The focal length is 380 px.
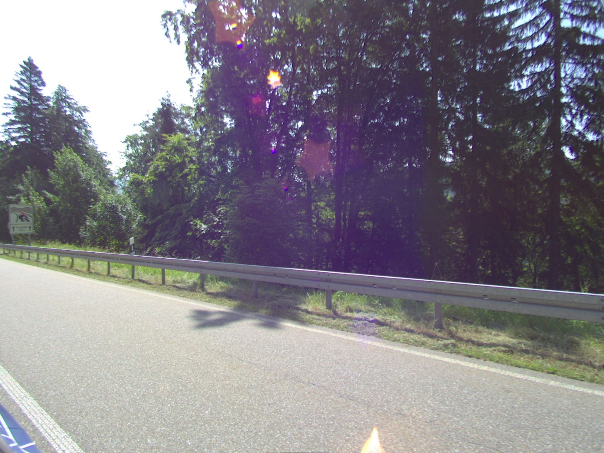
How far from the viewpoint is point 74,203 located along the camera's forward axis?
40.7 metres

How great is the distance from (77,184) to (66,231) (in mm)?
5278

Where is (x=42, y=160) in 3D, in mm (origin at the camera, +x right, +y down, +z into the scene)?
(-37418, -9289, 53520)

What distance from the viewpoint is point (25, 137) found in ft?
178

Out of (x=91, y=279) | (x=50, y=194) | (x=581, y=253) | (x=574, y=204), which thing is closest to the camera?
(x=91, y=279)

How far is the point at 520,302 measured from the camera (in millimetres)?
33548

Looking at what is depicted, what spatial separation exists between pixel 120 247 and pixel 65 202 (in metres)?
11.8

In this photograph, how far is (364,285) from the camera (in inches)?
1038

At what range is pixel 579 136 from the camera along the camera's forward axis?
20.2 m

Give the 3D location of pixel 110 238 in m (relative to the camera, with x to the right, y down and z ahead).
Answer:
(-17.09, 1.00, 33.34)

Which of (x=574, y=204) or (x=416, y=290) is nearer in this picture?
(x=416, y=290)

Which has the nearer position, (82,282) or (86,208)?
(82,282)

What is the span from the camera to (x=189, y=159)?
2645cm

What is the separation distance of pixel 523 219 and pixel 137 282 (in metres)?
29.6

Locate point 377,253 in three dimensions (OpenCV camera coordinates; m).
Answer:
(4.33, 1.51, 21.67)

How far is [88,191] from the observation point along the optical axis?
41.0m

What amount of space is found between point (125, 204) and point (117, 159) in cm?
3977

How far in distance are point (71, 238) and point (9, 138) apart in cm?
2982

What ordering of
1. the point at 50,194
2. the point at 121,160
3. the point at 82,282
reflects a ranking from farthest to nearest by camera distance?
the point at 121,160 > the point at 50,194 > the point at 82,282

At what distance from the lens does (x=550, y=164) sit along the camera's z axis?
21034mm

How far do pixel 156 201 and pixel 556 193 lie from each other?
90.5 feet

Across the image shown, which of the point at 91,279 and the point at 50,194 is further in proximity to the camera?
the point at 50,194

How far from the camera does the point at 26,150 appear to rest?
180 feet
